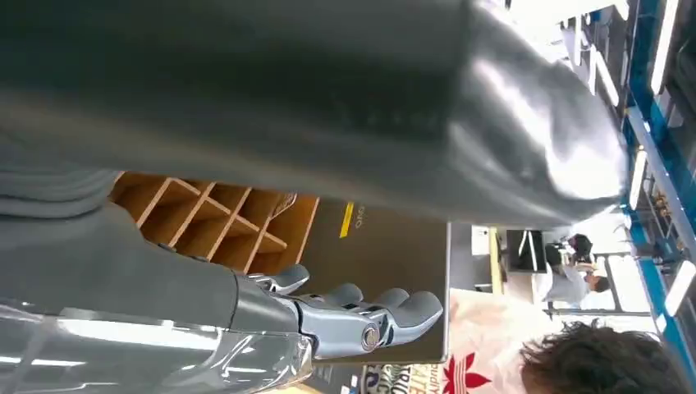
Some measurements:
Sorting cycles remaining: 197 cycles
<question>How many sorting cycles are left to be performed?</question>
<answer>There are 197 sorting cycles remaining.</answer>
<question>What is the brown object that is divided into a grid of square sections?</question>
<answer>A compartmented tray</answer>
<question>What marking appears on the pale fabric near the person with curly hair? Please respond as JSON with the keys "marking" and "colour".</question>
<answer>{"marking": "leaf-like logo", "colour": "red"}</answer>
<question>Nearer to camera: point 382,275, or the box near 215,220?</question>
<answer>box near 215,220</answer>
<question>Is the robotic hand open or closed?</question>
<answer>The robotic hand is open, with its fingers extended.</answer>
